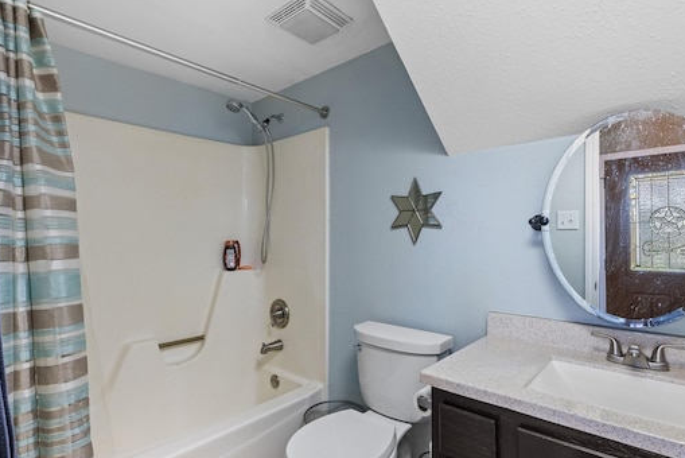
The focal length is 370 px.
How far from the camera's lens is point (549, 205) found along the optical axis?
1.34m

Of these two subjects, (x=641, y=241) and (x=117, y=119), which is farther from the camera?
(x=117, y=119)

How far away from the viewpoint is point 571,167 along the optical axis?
1.30 meters

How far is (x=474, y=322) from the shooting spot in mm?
1521

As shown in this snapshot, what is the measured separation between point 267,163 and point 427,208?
3.92 ft

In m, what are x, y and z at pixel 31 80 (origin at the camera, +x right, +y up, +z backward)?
(-0.96, 0.46, -1.19)

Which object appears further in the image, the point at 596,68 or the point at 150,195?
the point at 150,195

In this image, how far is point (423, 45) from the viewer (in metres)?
1.26

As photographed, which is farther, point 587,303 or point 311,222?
point 311,222

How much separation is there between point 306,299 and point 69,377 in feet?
3.97

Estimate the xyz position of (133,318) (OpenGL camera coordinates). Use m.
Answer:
(-1.10, -0.48, -1.98)

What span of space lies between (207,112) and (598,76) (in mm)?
2092

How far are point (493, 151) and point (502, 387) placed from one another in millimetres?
920

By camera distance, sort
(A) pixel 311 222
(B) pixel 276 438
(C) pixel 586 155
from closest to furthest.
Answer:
(C) pixel 586 155 → (B) pixel 276 438 → (A) pixel 311 222

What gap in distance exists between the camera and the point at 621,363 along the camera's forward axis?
44.3 inches

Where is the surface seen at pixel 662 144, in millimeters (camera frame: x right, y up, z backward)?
(984, 257, -1136)

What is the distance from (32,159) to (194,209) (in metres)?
1.14

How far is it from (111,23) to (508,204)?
6.18 ft

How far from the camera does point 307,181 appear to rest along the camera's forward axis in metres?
2.20

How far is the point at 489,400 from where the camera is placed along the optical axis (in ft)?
3.11

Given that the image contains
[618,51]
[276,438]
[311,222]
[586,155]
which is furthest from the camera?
[311,222]

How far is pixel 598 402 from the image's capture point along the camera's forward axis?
1082 mm

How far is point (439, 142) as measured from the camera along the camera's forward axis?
1650mm
